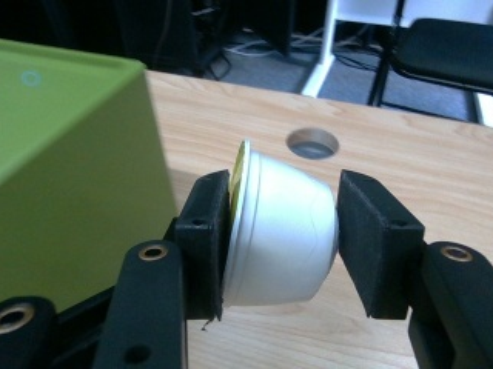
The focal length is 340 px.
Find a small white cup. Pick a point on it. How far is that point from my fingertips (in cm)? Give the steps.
Where the fingertips would meet: pixel (277, 203), depth ≈ 11.2 cm
Small white cup: pixel (284, 229), depth ≈ 8.7 cm
Ahead = object depth - fingertip depth = 8.7 - 11.2 = -2.5 cm
Right of the fingertips ≈ 0.0 cm
Down from the fingertips ≈ 0.5 cm
Distance = √(ahead² + right² + down²) = √((-2.5)² + 0.0² + 0.5²) = 2.5 cm
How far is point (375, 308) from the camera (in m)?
0.078
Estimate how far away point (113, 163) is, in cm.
15.2
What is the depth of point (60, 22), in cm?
124.8
